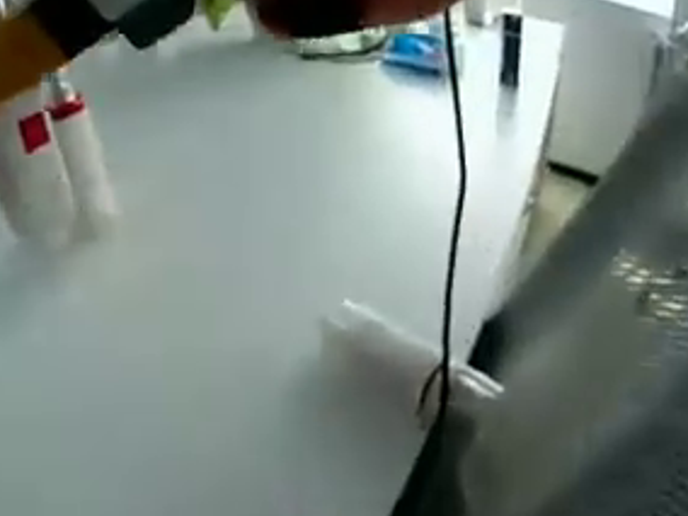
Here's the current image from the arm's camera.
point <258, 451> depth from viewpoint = 10.4 inches
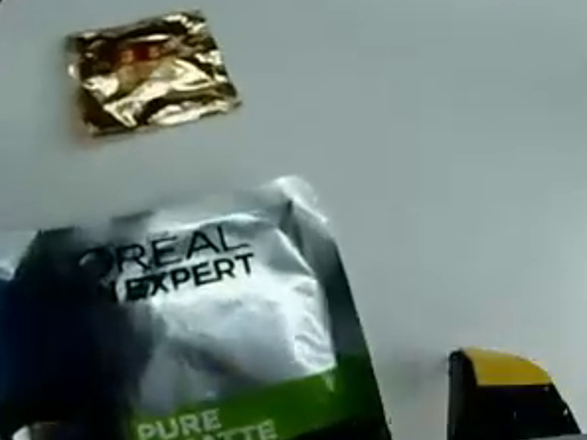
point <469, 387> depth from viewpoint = 3.6 inches
